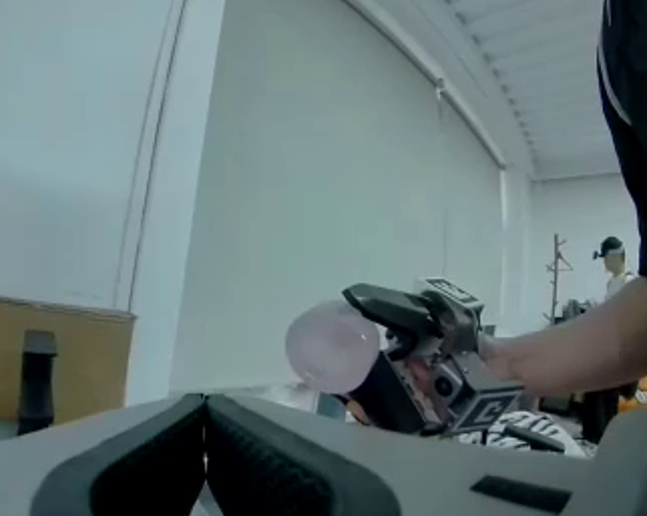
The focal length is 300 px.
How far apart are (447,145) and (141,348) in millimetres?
2467

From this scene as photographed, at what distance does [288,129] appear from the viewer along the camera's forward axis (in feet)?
3.498

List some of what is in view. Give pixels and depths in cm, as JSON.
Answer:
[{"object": "bottle", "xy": [330, 340], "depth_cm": 25.9}]

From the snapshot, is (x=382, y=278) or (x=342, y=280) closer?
(x=342, y=280)

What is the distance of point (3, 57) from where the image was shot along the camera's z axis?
263 millimetres

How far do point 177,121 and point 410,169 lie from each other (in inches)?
59.95

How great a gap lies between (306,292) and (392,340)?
2.770 ft

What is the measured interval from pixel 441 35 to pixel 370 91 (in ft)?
3.552

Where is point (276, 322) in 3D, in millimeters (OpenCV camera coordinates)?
(-150, 217, 1013)

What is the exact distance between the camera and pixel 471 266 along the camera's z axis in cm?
263.5

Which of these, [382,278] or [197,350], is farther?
[382,278]

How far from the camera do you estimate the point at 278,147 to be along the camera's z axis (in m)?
1.024

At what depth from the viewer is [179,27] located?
0.525 meters

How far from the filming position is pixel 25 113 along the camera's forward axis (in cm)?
31.0

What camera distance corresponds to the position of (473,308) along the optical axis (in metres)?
0.320

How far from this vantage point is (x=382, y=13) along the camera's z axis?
1650mm

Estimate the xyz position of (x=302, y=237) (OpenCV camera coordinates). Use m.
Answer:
(-0.073, -0.072, 1.106)

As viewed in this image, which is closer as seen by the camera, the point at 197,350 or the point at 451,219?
the point at 197,350
